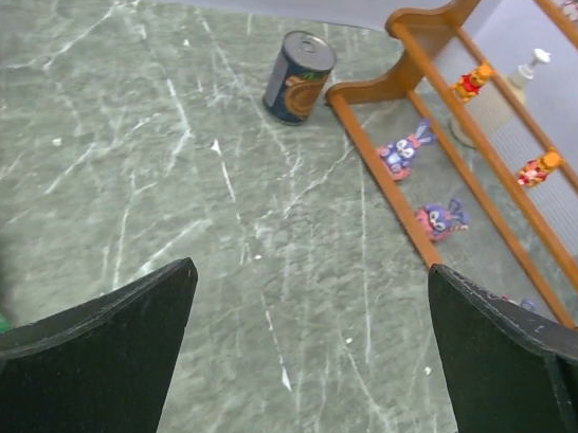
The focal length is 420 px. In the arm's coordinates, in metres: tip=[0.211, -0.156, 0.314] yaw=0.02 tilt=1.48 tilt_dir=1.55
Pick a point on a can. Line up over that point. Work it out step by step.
Can: at (305, 61)
Spot straight below the gripper: (188, 406)
Offset right in the picture ≈ 0.053 m
Offset up in the picture ≈ 0.393 m
Picture right, in the arm's axes = (cos(yaw), sin(yaw)) = (cos(0.02), sin(0.02)) = (1.000, 0.020)
Picture up, in the arm's axes = (-sin(yaw), cos(yaw)) = (-0.020, 1.000)
Move = offset right · picture right + offset up · picture up = 0.053 · (1.000, 0.020) + 0.393 · (-0.020, 1.000) = (0.045, 0.394) m
New position = tip + move = (0.211, -0.156) + (0.045, 0.394) = (0.256, 0.238) m
Length of the move = √(0.045² + 0.394²) = 0.397 m
Lined up already (within 0.02 m)? 0.397 ≥ 0.02, so no
